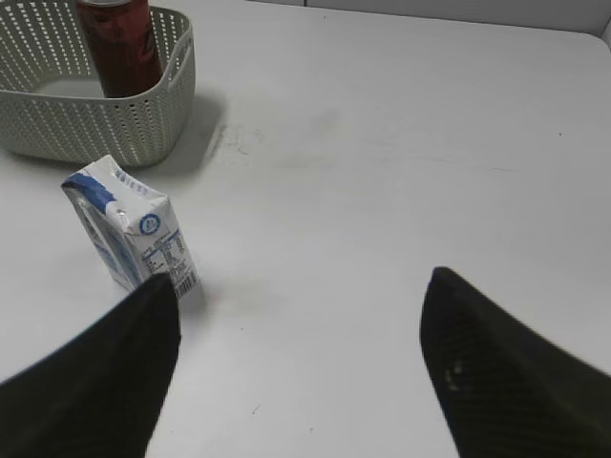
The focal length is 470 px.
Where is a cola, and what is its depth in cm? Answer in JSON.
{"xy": [119, 49], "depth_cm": 38.5}
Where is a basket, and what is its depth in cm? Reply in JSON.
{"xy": [115, 129], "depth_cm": 39.2}
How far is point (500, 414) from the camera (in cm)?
8.2
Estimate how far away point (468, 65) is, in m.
0.559
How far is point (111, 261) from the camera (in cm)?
32.4
